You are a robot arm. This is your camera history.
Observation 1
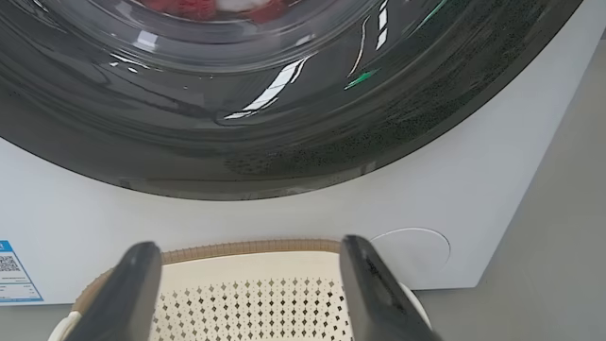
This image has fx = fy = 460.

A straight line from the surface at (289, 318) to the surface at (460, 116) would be 0.29 m long.
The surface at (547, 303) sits 0.57 m from the camera.
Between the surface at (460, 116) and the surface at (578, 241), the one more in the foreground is the surface at (460, 116).
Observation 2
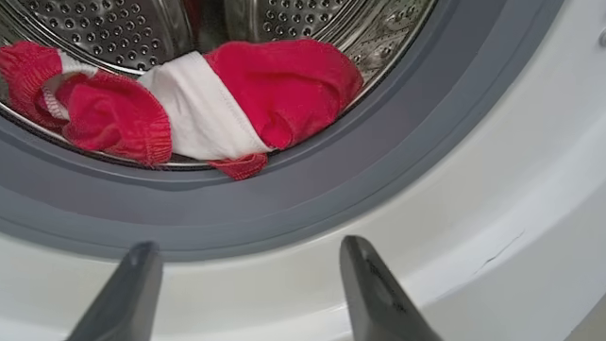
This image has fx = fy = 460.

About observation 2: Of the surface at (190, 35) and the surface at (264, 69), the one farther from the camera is the surface at (190, 35).
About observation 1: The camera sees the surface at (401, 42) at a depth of 0.31 m.
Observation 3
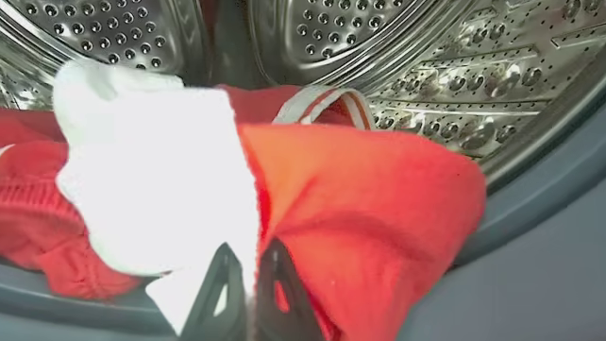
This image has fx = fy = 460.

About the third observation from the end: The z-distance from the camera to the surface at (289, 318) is 0.50 m.
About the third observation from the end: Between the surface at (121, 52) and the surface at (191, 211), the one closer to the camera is the surface at (121, 52).
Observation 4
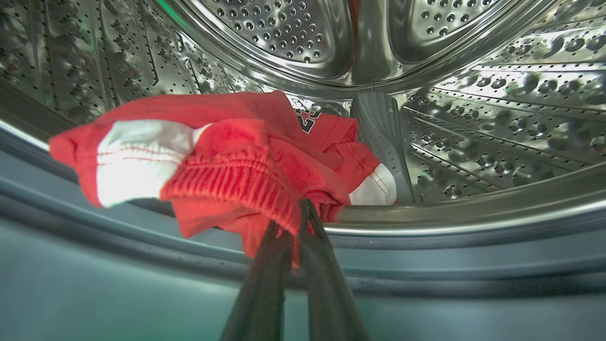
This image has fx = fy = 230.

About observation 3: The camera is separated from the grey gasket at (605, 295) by 0.13 m.
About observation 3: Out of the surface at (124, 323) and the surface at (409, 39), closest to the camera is the surface at (124, 323).
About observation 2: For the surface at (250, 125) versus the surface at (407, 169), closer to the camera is the surface at (407, 169).
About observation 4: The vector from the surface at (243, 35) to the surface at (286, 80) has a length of 0.09 m.
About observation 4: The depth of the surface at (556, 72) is 0.20 m.
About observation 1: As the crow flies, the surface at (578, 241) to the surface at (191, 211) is 0.53 m.
